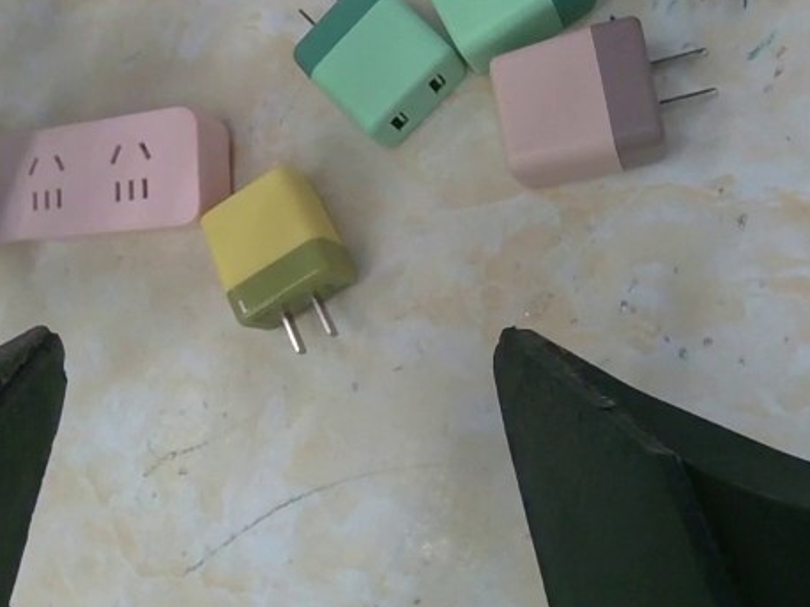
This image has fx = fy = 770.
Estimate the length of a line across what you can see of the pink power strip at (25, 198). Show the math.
True size ≈ 4.4 cm
Edges: (15, 137), (32, 239)
Apparent size = √((32 − 15)² + (239 − 137)²) = 103 px
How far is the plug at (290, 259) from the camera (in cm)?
26.9
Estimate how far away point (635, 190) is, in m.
0.239
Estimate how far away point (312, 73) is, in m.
0.267
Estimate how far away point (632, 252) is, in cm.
23.6
